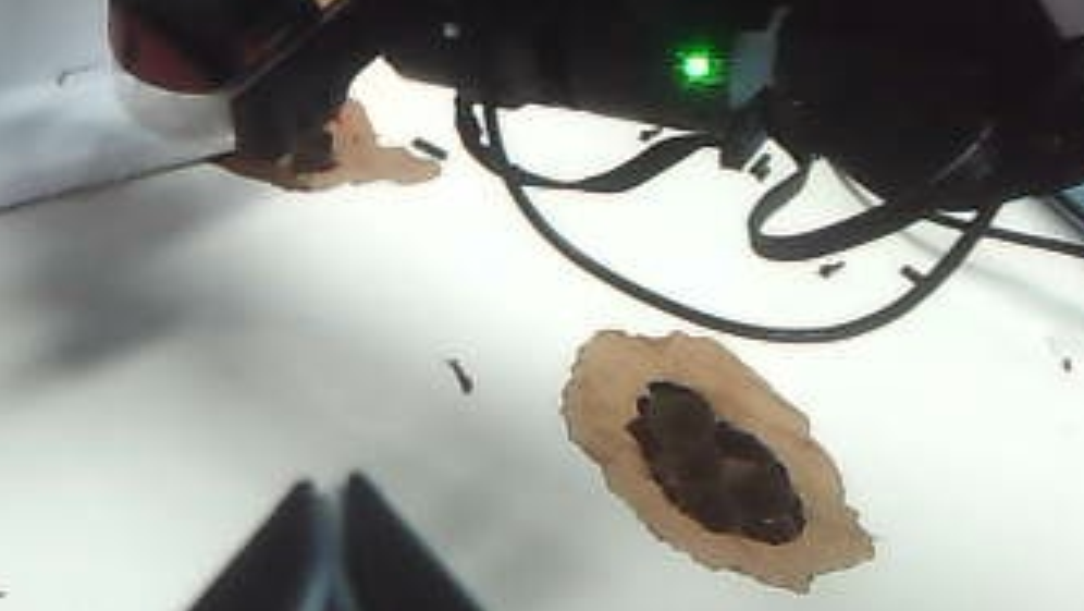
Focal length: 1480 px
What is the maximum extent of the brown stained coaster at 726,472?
115 mm
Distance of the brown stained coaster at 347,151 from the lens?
627 mm
